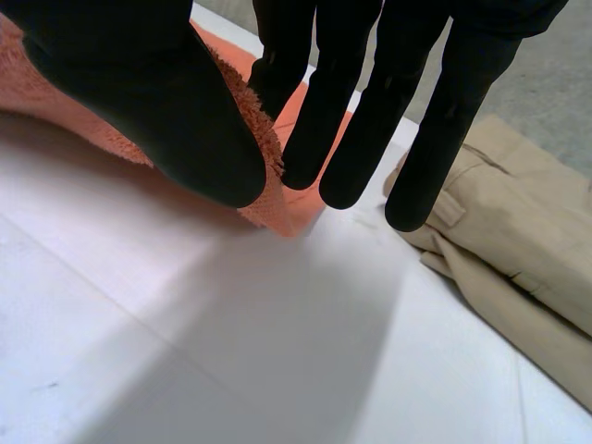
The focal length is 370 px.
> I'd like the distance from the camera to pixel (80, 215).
It's about 15.9 cm away.
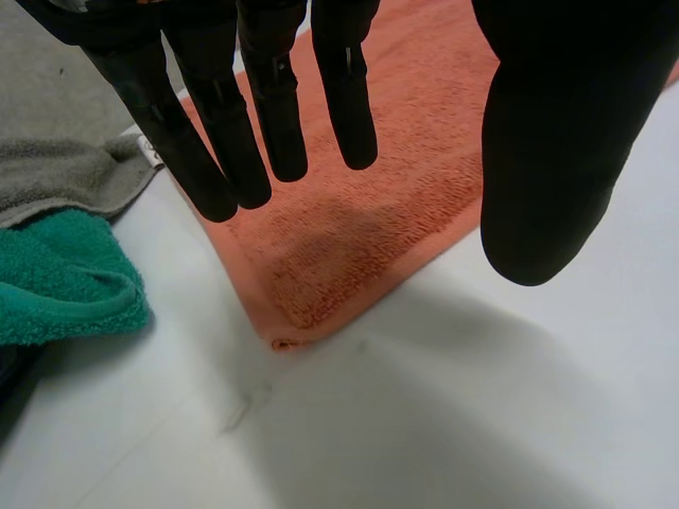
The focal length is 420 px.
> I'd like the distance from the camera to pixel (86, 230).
It's about 26.9 cm away.
